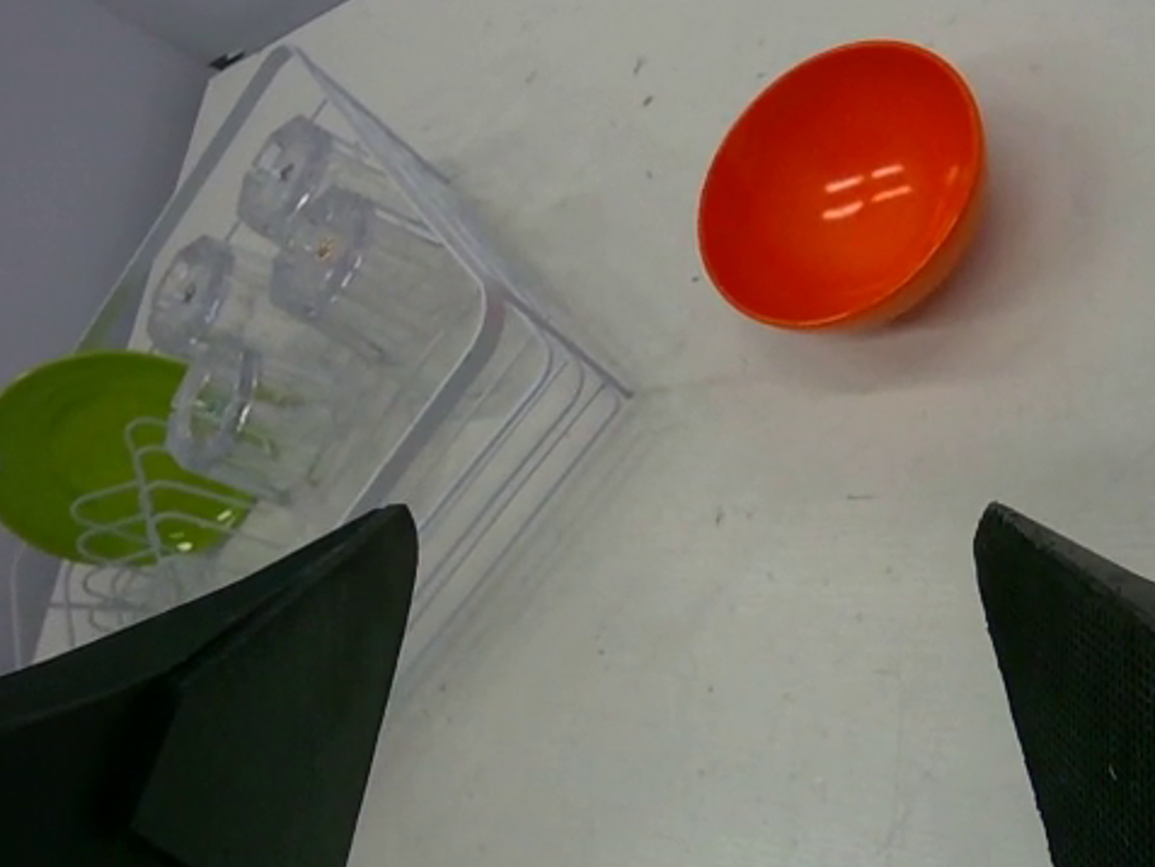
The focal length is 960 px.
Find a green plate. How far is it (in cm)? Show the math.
Location: (73, 429)
Edge pixels: (47, 365), (149, 561)
Span in the image = sqrt((149 - 47)^2 + (561 - 365)^2) = 221 px
Real span: about 13.2 cm
Depth = focal length * real span / span in the image = 960 * 13.2 / 221 = 57.3 cm
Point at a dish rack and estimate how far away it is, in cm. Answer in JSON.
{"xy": [470, 437], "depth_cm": 49.7}
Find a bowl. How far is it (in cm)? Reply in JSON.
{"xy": [841, 192], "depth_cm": 37.0}
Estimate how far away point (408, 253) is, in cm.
43.3
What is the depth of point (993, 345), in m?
0.342
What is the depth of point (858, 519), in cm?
35.2
